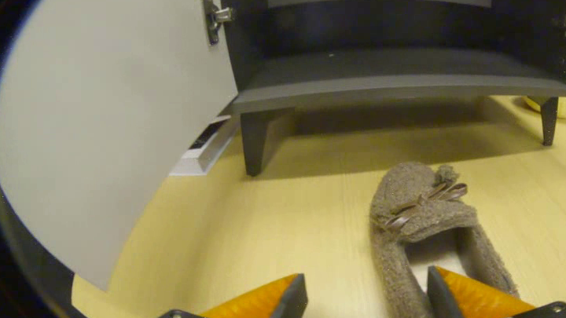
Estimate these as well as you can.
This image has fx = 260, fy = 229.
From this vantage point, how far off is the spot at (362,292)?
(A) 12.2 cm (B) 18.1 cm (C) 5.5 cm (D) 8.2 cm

(B) 18.1 cm

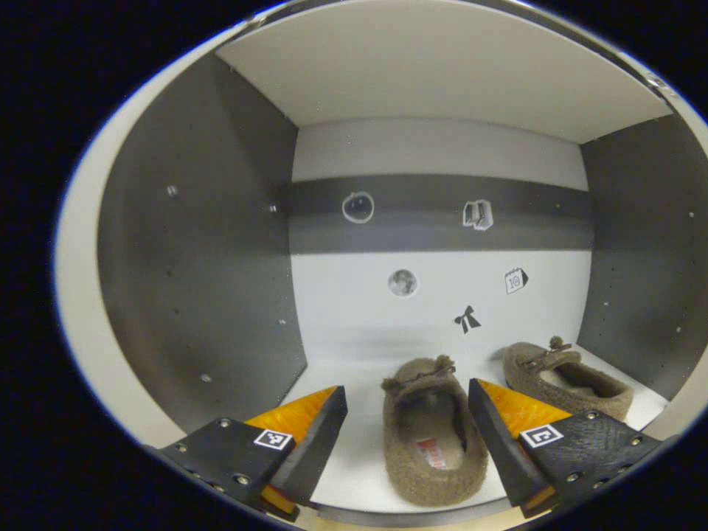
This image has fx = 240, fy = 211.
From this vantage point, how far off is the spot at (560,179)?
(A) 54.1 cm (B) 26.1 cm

(B) 26.1 cm

